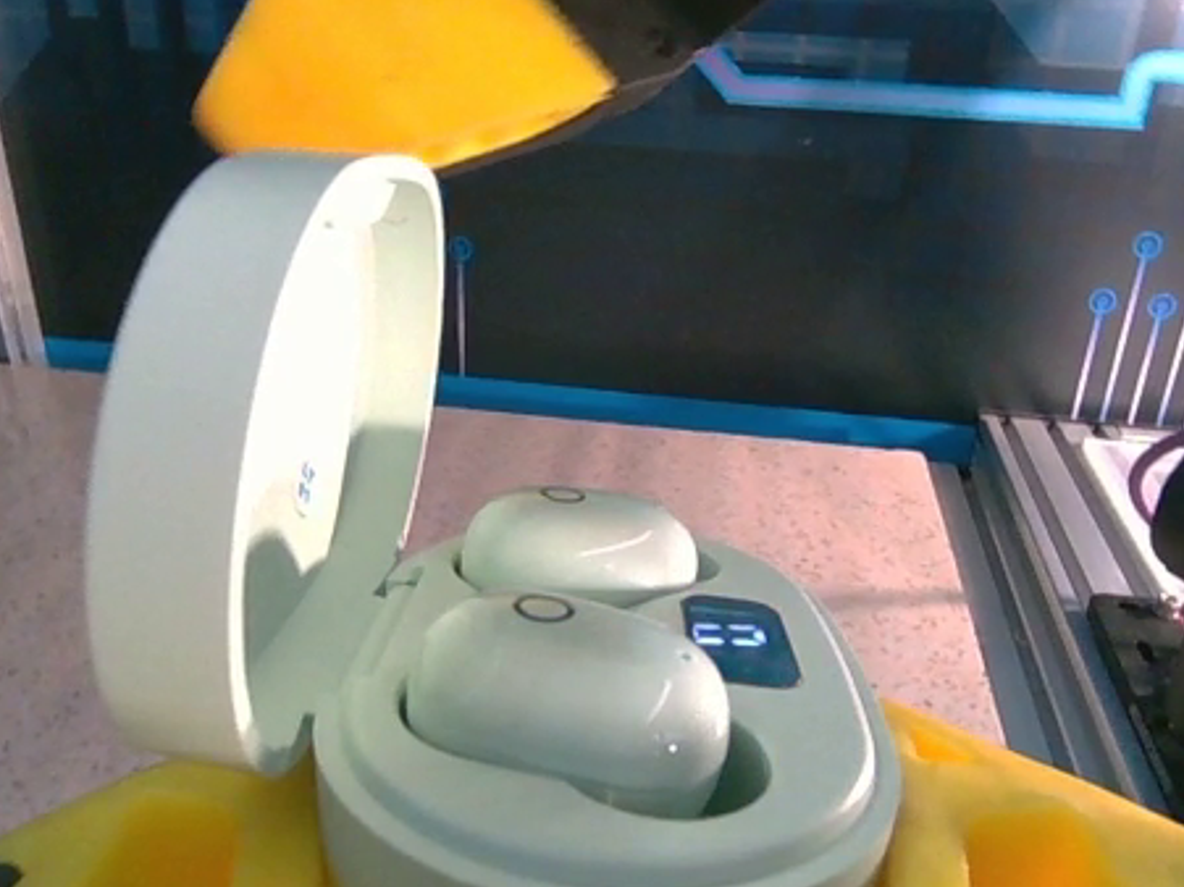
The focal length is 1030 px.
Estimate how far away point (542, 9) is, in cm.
16.0
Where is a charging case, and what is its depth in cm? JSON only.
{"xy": [190, 492], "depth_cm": 5.0}
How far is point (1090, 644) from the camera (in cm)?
48.2
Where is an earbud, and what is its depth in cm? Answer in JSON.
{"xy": [581, 694], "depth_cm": 6.1}
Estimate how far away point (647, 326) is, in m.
0.718
